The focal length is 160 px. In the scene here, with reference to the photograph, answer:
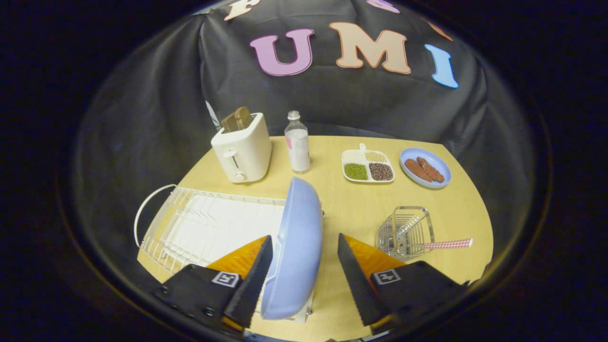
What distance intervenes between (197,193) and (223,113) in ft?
1.972

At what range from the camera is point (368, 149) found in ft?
1.735

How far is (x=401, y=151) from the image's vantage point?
516 mm

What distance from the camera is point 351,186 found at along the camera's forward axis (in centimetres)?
40.2

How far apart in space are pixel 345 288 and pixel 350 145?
51.8 cm

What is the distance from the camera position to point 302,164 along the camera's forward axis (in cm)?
43.0

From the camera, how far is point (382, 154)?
0.489 metres

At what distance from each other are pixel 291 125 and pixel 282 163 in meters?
0.163

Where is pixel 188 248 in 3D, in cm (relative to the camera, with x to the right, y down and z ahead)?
(-30.1, 20.5, 26.0)

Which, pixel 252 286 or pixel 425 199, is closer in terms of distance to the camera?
pixel 252 286

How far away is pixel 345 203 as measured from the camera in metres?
0.363

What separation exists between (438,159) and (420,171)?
143mm

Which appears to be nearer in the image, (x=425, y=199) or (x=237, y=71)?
(x=425, y=199)

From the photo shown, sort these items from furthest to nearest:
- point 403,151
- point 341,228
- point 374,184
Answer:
point 403,151 > point 374,184 > point 341,228

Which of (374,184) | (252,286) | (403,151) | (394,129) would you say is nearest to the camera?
(252,286)

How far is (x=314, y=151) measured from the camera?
543 millimetres

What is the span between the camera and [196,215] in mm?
340

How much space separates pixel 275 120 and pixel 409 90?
0.717 meters

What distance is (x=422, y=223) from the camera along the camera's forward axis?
289 millimetres

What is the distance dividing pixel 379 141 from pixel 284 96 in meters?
0.514

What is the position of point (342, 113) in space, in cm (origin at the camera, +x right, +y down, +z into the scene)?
(16.6, -36.2, 69.8)

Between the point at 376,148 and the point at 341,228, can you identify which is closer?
the point at 341,228

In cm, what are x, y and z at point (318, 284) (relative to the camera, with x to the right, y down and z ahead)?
(1.8, 22.6, 22.0)
